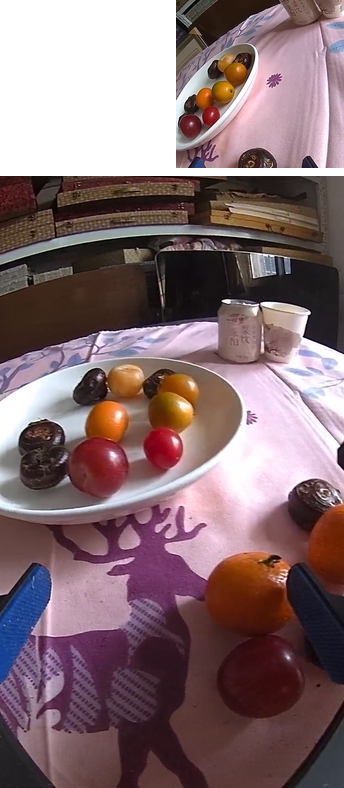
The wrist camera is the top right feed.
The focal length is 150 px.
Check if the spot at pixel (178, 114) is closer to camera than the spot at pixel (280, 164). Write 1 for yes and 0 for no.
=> 0
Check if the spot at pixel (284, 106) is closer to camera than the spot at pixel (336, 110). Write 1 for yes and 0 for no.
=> 0
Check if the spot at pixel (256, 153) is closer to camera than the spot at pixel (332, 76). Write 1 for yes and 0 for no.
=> 1
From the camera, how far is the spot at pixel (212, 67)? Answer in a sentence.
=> The spot at pixel (212, 67) is at a depth of 31.8 centimeters.
